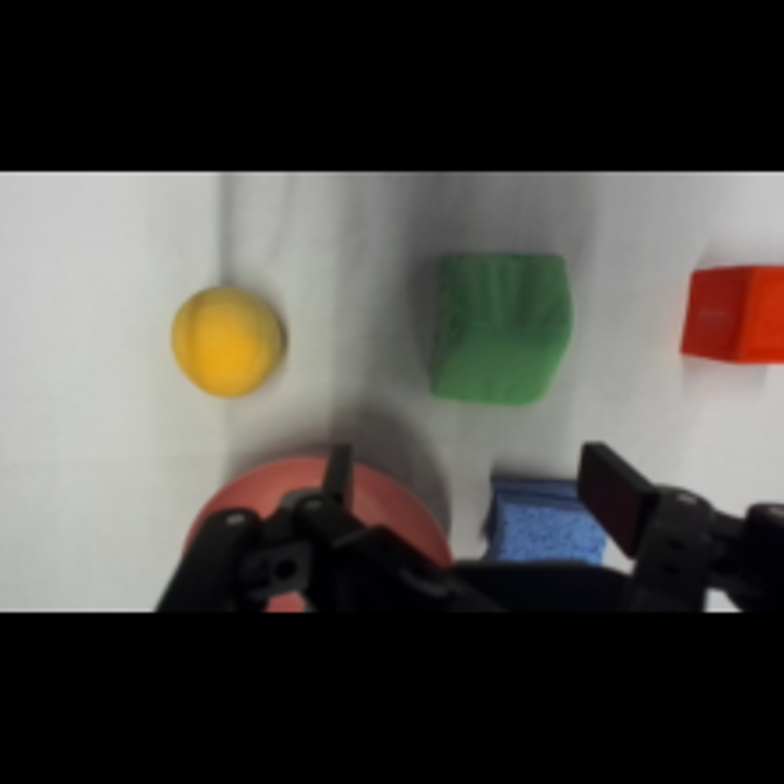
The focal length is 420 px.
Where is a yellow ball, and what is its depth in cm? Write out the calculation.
Pixel: (225, 341)
Endpoints: (188, 301), (264, 378)
Apparent size = √((264 − 188)² + (378 − 301)²) = 108 px
Actual size ≈ 6.1 cm
Depth = focal length × actual size ÷ apparent size = 420 × 6.1 ÷ 108 = 23.7 cm
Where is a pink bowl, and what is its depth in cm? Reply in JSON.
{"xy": [379, 498], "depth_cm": 30.7}
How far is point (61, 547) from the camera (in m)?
0.334
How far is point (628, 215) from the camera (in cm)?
28.2
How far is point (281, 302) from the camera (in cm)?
29.5
